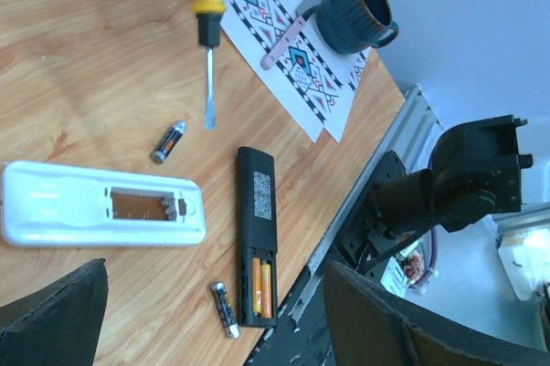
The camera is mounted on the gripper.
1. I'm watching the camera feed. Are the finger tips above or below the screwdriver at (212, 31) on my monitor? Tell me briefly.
The finger tips appear below the screwdriver at (212, 31) in the photo.
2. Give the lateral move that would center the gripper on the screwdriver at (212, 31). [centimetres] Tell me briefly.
0.2 cm left or so.
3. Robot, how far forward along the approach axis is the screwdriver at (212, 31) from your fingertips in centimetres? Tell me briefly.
Still 12.5 cm.
